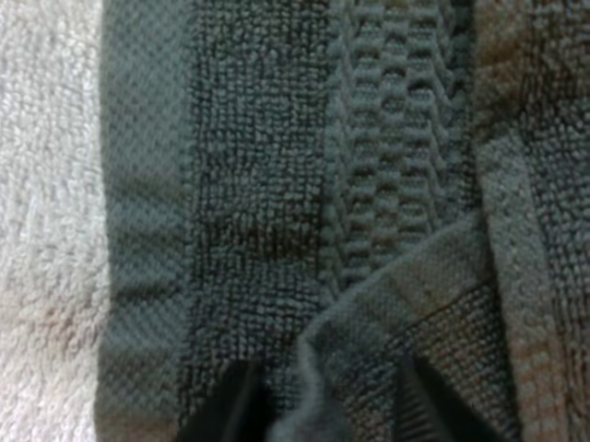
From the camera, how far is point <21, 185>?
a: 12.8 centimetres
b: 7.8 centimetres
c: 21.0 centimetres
a
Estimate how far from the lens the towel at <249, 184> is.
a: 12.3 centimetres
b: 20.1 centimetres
a
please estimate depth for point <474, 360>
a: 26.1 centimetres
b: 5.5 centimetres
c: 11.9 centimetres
c
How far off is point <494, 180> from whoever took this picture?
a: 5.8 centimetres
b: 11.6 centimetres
b
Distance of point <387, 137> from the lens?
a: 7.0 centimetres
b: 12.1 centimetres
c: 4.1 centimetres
b
